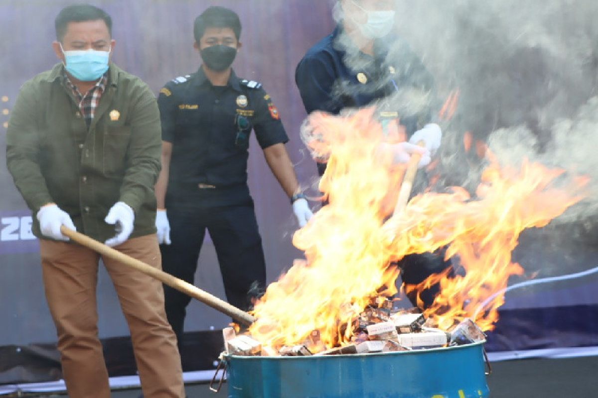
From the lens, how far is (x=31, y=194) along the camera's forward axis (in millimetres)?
8398

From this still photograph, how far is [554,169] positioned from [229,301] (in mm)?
2047

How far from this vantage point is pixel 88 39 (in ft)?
29.1

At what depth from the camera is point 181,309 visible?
10328 mm

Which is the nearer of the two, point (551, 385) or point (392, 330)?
point (392, 330)

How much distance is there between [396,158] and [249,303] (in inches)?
59.2

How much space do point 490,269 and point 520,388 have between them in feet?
7.46

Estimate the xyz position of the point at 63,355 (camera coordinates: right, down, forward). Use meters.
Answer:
(-1.10, 0.74, 8.23)

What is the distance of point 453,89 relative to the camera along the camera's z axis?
415 inches

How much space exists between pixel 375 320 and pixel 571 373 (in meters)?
4.21

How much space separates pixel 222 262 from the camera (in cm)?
1041

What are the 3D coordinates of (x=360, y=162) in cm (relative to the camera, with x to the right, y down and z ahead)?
(30, -18, 869)

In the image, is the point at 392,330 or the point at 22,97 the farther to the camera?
the point at 22,97

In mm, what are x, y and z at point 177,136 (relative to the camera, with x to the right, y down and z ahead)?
(-715, -370, 10320)

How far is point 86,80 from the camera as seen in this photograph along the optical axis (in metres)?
8.84

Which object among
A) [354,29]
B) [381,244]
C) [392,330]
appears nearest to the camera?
[392,330]

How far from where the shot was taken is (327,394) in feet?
18.6

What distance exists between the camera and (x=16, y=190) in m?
10.3

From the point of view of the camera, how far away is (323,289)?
23.2ft

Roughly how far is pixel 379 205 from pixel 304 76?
4.66 feet

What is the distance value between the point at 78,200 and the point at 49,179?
0.21m

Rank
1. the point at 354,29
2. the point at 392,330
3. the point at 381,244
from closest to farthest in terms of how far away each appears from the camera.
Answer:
the point at 392,330
the point at 381,244
the point at 354,29

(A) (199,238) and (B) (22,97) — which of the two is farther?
(A) (199,238)
